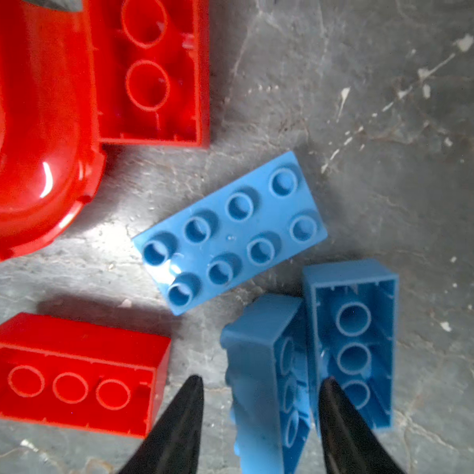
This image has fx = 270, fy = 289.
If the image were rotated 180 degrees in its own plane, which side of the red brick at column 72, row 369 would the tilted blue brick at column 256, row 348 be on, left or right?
left

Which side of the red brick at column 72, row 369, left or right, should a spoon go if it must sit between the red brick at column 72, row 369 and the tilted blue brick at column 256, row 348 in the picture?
right

